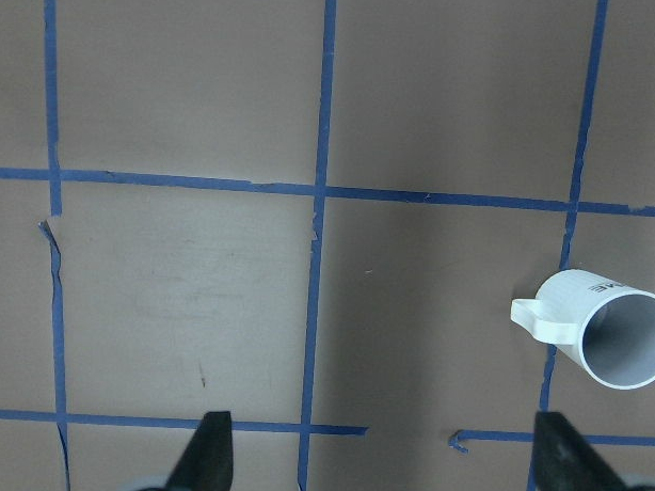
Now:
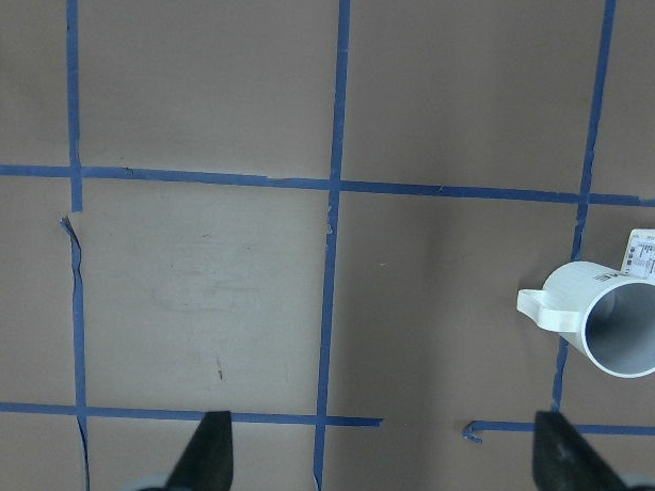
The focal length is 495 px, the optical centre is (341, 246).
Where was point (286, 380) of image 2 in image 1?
[270, 388]
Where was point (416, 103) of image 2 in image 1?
[403, 108]
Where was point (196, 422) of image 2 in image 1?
[180, 428]
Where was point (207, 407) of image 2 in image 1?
[190, 414]
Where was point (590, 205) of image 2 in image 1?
[579, 213]
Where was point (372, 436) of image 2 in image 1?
[357, 444]
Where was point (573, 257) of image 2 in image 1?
[561, 266]
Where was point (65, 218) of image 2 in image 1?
[44, 222]
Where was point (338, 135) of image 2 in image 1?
[324, 139]
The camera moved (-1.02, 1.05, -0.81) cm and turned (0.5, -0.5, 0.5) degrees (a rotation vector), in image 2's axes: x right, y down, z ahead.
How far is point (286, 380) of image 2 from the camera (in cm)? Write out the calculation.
Match in image 1: (270, 388)
Lens distortion: small
With the camera's turn undone = (270, 388) rotated by (-0.5, 0.5, -0.5) degrees = (275, 393)
Disparity in y = 393 − 380 = 13 px
Pixels from centre = 393 − 246 = 147 px
Depth = (focal length × move down − pixels from centre × move ahead) / disparity = (495 × 1.05 − 147 × (-0.81)) / 13 = (519.75 − (-119.07)) / 13 = 638.82 / 13 = 49.1 cm
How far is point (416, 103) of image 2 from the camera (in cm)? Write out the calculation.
Match in image 1: (403, 108)
Lens distortion: small
With the camera's turn undone = (403, 108) rotated by (-0.5, 0.5, -0.5) degrees = (406, 112)
Disparity in x = 406 − 416 = -10 px
Pixels from centre = 406 − 341 = 65 px
Depth = (focal length × move right − pixels from centre × move ahead) / disparity = (495 × (-1.02) − 65 × (-0.81)) / (-10) = (-504.9 − (-52.65)) / (-10) = -452.25 / (-10) = 45.2 cm
